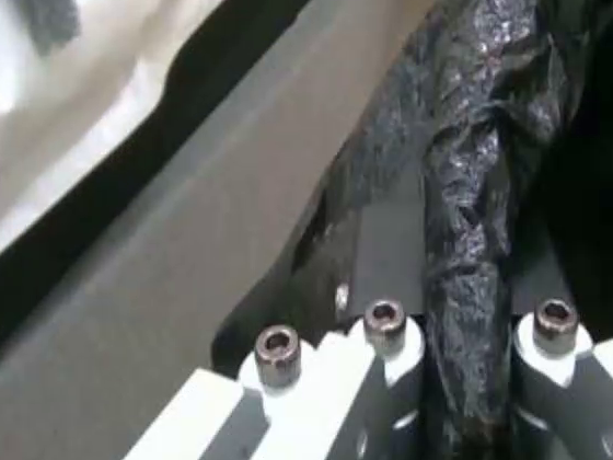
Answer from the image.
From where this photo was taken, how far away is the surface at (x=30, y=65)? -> 26.7 cm
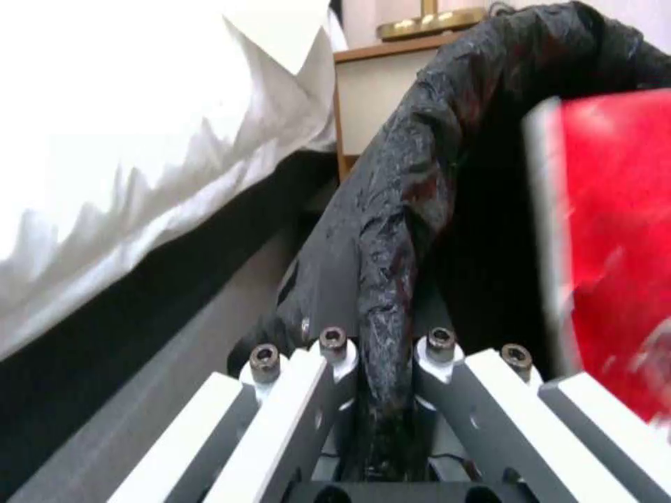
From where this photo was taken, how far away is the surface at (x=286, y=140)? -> 61.1 cm
